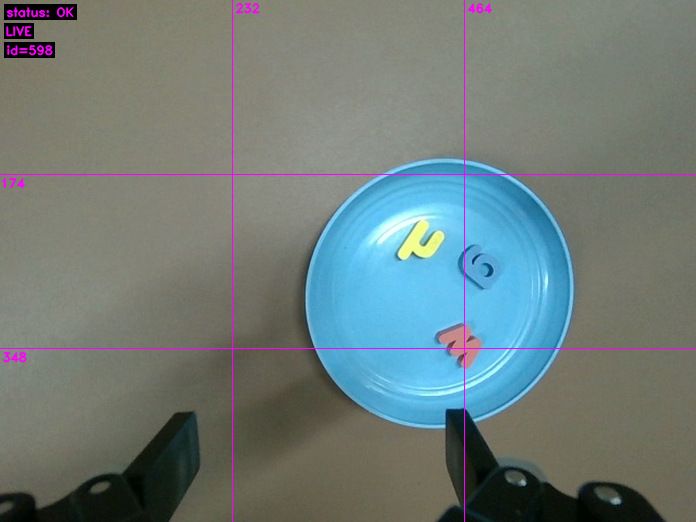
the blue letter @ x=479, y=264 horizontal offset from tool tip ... 11 cm to the right.
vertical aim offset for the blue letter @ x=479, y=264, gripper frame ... 4 cm up.
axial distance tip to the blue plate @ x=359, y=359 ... 15 cm.
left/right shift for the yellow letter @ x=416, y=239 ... 6 cm to the right.
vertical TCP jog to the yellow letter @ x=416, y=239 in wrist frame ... 6 cm up.
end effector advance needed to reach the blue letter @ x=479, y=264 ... 16 cm.
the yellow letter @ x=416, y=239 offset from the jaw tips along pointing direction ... 15 cm.
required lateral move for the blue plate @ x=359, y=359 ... Right.
